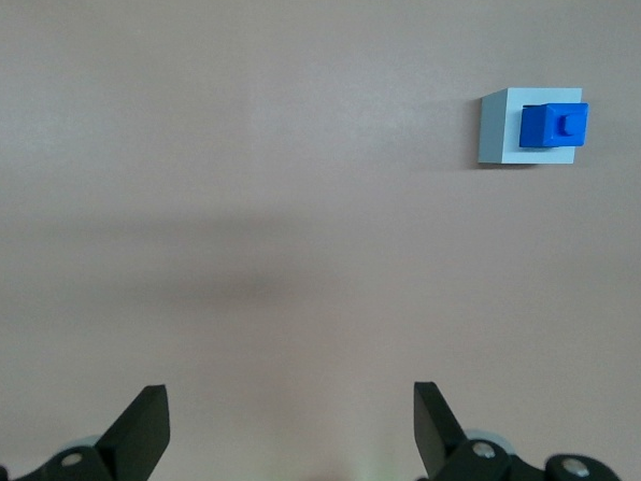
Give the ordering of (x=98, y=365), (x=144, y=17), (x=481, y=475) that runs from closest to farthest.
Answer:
(x=481, y=475) → (x=144, y=17) → (x=98, y=365)

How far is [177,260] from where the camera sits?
0.614 m

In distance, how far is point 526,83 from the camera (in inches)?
22.30

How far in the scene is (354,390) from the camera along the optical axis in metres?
0.656

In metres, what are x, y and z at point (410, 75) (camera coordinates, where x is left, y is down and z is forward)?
(-0.123, -0.226, 0.565)

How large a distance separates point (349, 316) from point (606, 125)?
1.504 ft

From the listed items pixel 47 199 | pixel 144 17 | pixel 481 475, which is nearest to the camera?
pixel 481 475

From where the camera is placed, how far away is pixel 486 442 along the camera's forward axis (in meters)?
0.094

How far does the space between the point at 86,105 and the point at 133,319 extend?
31.6cm

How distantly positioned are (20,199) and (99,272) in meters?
0.151

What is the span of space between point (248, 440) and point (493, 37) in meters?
0.706

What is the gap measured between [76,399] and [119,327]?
14.7cm

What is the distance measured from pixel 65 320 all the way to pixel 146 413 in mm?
608

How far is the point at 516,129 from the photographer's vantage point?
50.6 centimetres

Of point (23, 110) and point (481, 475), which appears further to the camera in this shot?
point (23, 110)

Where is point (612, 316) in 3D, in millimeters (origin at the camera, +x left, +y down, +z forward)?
(-451, 118, 633)

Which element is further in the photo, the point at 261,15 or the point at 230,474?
the point at 230,474

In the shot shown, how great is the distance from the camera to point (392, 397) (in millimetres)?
659

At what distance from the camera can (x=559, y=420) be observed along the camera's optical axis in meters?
0.669

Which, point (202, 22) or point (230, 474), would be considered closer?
point (202, 22)

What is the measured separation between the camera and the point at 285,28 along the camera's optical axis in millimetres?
552

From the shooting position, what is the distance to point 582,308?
63.1 centimetres

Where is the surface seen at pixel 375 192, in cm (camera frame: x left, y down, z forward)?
(-8.0, -7.0, 59.6)
